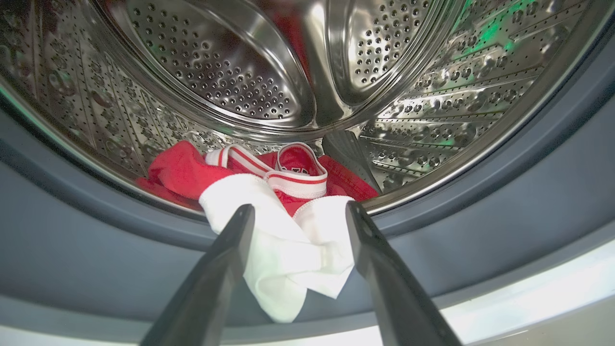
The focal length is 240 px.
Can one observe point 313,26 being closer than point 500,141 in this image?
No

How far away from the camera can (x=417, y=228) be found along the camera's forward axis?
0.191 meters

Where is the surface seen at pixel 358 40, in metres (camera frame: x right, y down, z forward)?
(0.070, -0.177, 0.322)

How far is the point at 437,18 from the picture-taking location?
0.299 m

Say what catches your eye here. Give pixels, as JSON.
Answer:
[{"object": "grey gasket", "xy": [96, 249]}]

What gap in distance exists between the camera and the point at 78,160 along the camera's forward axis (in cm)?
13.7

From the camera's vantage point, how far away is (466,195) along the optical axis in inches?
7.02

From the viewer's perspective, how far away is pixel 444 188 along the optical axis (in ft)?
0.639

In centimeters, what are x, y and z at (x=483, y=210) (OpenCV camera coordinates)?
(12.5, 3.1, 16.3)

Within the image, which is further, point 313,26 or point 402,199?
point 313,26

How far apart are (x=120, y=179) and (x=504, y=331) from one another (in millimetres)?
316

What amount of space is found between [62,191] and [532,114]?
29.3 centimetres

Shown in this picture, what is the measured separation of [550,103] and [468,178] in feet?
0.233

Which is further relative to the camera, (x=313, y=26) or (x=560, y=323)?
(x=313, y=26)

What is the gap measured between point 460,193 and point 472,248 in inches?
1.73

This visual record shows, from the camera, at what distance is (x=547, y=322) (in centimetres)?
16.7

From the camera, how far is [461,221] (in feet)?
0.561

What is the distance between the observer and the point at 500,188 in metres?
0.159
